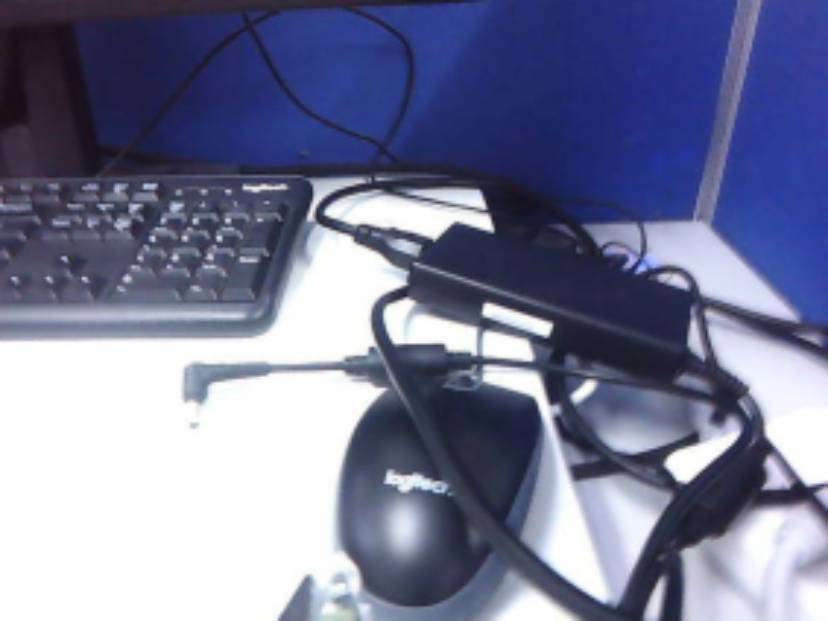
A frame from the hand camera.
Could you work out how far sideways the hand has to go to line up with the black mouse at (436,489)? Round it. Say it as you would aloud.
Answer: right: one inch
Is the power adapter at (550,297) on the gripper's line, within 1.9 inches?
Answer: no
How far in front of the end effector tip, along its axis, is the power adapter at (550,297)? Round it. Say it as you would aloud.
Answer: eight inches
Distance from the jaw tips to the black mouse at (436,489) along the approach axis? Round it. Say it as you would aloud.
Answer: three inches
